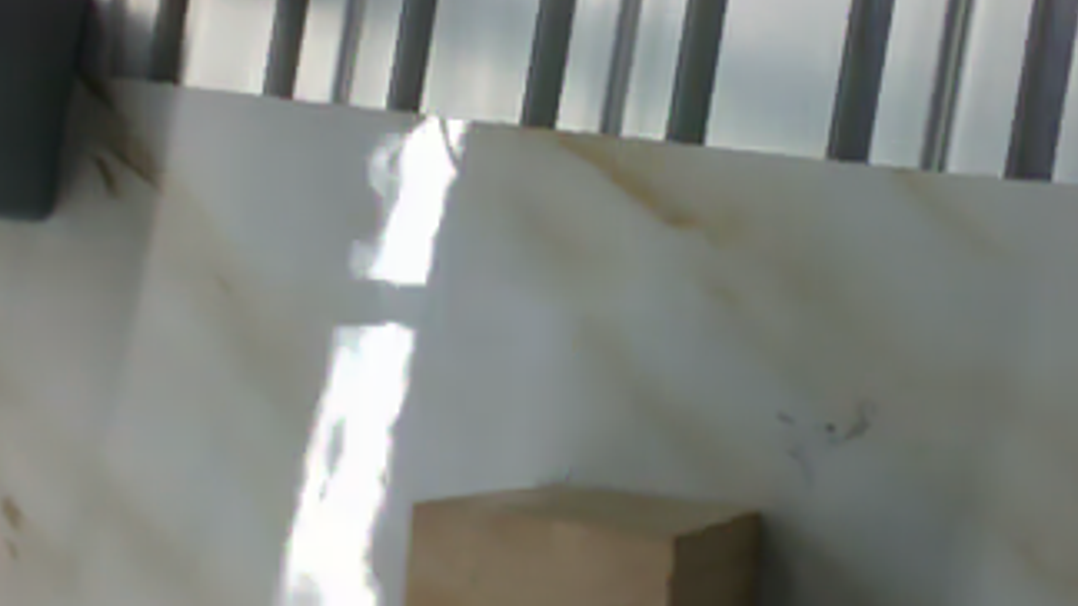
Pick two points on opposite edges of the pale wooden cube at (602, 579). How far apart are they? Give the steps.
Physical size ≈ 7.8 cm
Edge pixels: (406, 581), (752, 578)
Size in the image = √((752 − 406)² + (581 − 578)²) = 346 px
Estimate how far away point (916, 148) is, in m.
0.341
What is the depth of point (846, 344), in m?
0.341
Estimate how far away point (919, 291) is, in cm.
33.6
